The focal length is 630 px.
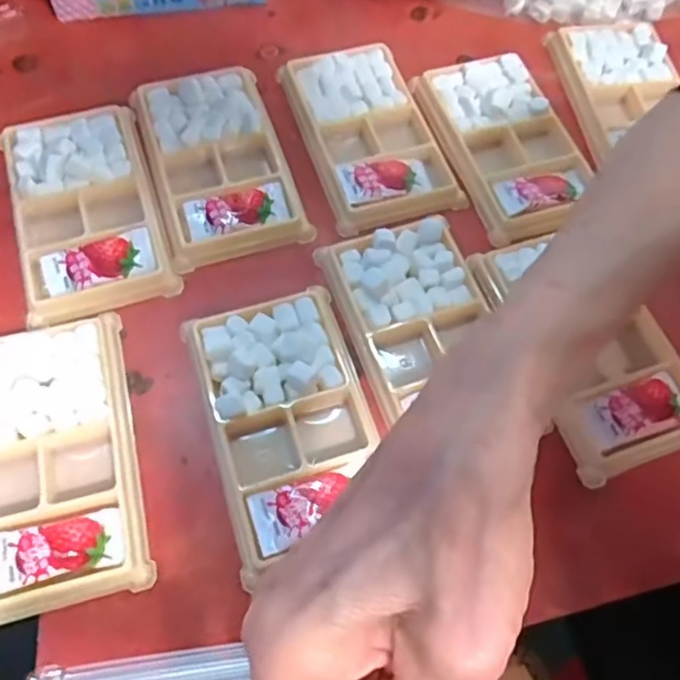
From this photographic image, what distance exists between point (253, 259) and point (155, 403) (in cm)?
9.8

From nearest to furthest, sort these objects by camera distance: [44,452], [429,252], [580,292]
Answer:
1. [580,292]
2. [44,452]
3. [429,252]

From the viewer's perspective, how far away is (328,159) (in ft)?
1.227

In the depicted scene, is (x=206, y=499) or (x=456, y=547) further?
(x=206, y=499)

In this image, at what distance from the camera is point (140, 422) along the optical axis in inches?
12.15

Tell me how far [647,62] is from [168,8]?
32.9cm

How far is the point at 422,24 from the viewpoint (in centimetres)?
45.3

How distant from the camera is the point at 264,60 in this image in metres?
0.429

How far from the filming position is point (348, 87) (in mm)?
402

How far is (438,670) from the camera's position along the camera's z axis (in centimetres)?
13.9

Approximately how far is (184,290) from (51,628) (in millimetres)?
172

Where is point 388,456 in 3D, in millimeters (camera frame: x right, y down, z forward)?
(12, 30, 161)

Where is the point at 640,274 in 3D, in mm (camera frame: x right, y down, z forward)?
(92, -20, 193)

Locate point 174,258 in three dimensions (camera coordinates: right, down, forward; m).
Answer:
(-0.091, -0.044, 0.346)

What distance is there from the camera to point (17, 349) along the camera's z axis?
1.019 ft

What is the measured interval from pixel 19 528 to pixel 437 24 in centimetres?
41.4

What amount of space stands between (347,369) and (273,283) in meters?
0.077

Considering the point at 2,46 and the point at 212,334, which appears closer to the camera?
the point at 212,334

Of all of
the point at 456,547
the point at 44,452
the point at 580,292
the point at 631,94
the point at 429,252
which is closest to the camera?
the point at 456,547

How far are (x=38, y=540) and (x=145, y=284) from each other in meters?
0.135

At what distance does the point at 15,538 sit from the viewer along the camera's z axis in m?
0.272

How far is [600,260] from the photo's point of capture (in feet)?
0.616
